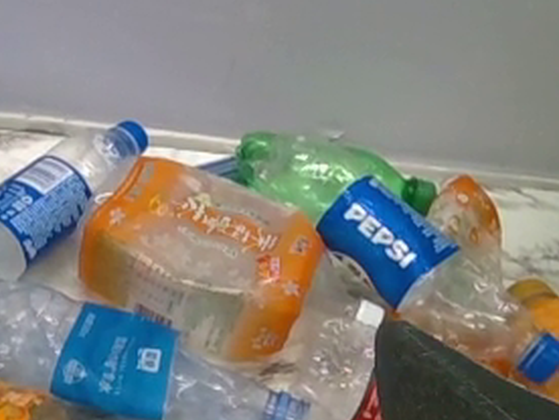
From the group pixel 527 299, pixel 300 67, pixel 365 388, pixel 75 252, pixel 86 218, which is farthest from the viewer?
pixel 300 67

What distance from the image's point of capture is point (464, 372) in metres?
0.12

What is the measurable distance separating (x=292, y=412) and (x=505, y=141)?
1.376 ft

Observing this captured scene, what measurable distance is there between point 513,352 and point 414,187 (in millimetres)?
181

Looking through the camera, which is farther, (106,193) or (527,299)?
(527,299)

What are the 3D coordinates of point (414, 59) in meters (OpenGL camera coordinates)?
(0.113, 0.128, -0.704)

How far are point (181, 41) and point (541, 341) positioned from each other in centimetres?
36.0

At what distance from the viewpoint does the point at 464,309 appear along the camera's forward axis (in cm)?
50.5

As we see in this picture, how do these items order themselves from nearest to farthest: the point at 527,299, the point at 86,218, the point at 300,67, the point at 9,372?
1. the point at 9,372
2. the point at 86,218
3. the point at 527,299
4. the point at 300,67

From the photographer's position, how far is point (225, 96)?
69.6 centimetres

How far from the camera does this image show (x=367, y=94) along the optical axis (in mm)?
718

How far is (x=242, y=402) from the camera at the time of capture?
1.458 feet

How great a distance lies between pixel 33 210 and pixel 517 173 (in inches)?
19.19

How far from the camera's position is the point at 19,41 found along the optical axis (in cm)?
63.3

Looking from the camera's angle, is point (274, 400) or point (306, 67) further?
point (306, 67)

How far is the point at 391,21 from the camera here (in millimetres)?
678

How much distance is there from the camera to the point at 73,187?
523mm

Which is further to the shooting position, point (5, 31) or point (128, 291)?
point (5, 31)

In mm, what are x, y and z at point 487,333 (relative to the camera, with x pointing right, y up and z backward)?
(128, -77, -513)

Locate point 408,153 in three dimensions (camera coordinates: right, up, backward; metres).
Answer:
(0.117, 0.052, -0.765)

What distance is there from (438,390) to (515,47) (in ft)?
2.11

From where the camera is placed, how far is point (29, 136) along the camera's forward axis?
645 millimetres

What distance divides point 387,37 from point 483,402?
0.61m
